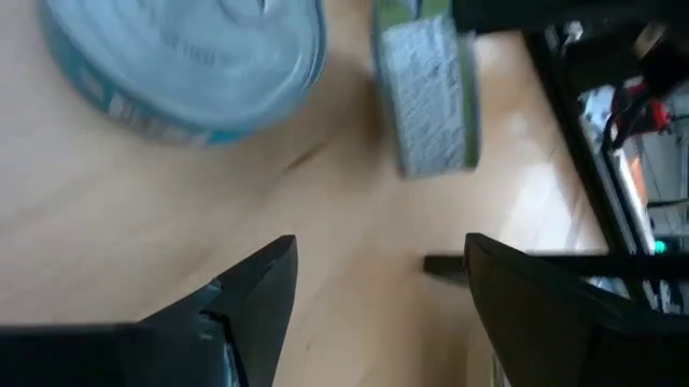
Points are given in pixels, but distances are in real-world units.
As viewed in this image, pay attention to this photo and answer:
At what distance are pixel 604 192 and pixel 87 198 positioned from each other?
0.477 metres

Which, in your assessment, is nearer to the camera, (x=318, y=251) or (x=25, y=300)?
(x=25, y=300)

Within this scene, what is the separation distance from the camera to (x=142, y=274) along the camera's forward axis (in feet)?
0.374

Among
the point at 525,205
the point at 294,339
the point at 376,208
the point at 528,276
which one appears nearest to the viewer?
the point at 528,276

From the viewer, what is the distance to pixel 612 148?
0.393 m

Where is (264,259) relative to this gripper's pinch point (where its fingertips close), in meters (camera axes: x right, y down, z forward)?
(-0.030, -0.002, -0.023)

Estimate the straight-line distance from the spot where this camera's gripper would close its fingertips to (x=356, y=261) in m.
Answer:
0.065

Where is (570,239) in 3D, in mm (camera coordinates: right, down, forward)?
(231, 47, 352)

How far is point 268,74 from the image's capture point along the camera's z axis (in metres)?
0.118

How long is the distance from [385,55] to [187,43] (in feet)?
0.217

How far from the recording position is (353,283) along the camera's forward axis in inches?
6.67

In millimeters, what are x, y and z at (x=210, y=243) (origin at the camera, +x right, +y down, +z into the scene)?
(-49, 19, 129)

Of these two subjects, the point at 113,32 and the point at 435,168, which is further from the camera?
the point at 435,168

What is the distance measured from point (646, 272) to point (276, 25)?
0.571 feet

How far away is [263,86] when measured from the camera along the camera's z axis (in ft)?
0.383

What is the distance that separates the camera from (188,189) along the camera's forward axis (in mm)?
126

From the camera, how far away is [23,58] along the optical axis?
0.101m

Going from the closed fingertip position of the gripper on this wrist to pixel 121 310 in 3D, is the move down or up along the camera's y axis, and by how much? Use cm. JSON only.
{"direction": "down", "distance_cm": 1.8}

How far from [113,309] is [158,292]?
0.013 m

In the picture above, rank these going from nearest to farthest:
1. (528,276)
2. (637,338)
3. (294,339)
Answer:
(637,338) → (528,276) → (294,339)

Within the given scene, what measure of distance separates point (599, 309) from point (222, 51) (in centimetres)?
11.6

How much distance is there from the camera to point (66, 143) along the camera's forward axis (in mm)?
105

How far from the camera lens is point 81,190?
10.6cm

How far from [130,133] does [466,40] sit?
119 mm

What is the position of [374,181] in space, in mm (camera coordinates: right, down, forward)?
(17, -6, 187)

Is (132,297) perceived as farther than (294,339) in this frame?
No

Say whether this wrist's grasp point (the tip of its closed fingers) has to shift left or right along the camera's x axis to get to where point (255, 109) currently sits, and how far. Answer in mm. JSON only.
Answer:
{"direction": "left", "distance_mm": 39}
